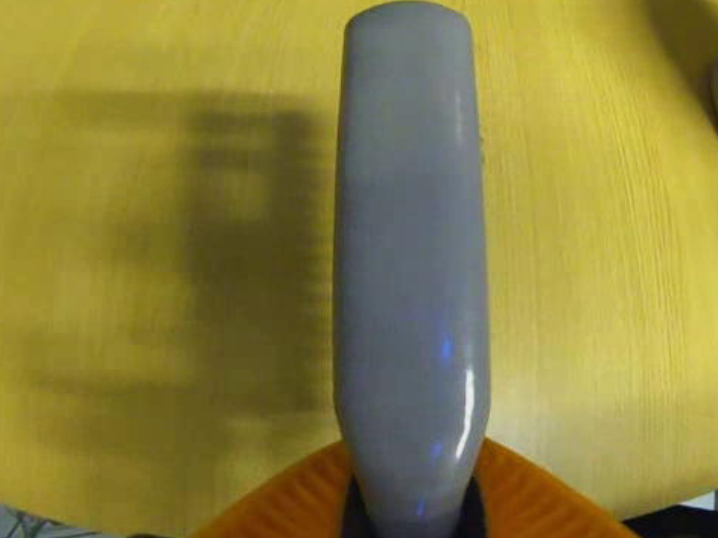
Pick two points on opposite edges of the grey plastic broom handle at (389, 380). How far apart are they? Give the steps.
Actual span: about 3.3 cm
Endpoints: (334, 382), (488, 378)
Apparent span = sqrt((488 - 334)^2 + (382 - 378)^2) = 154 px
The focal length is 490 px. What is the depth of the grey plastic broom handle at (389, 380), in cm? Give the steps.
Depth = focal length * actual span / apparent span = 490 * 3.3 / 154 = 10.5 cm
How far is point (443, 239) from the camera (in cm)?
10.5
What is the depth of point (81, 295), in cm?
17.7
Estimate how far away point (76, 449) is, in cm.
15.3
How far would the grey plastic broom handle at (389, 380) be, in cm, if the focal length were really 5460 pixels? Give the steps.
Depth = focal length * actual span / apparent span = 5460 * 3.3 / 154 = 117.0 cm
